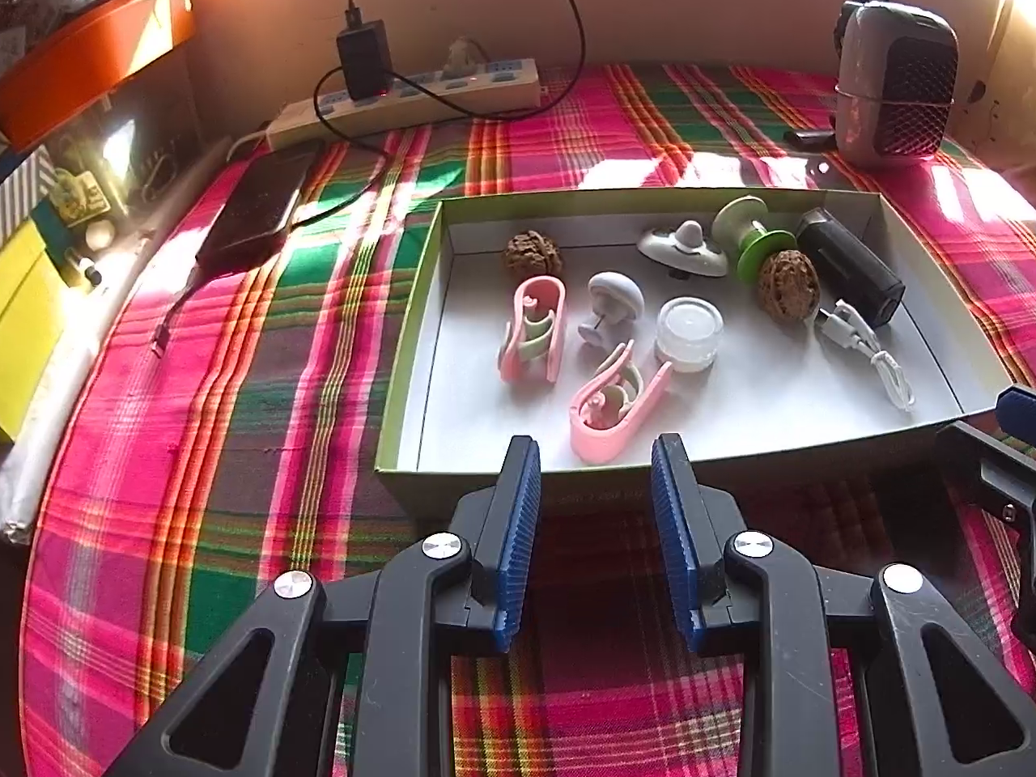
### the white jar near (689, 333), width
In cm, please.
2.7 centimetres

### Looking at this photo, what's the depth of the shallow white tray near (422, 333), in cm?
19.4 centimetres

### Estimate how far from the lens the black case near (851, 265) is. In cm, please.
21.4 centimetres

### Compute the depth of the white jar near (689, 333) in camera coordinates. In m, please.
0.195 metres

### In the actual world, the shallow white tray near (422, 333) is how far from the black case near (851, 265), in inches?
7.7 inches

